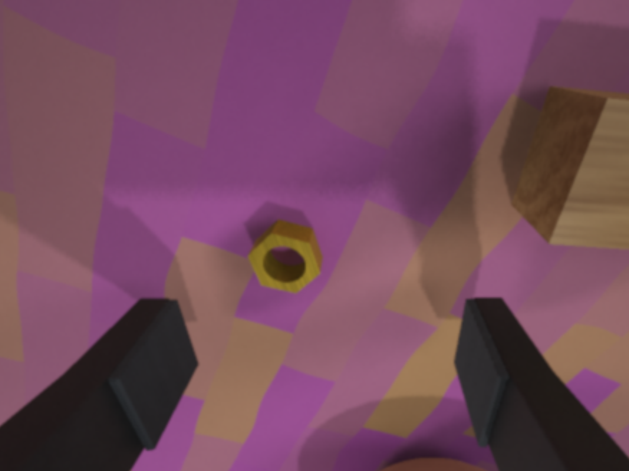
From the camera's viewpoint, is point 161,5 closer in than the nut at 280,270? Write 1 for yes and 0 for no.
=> 1
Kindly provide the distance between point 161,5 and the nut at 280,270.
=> 2.4 in
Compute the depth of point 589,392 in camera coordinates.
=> 4.4 in
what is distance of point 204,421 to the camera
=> 5.5 in
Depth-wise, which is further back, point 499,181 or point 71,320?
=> point 71,320
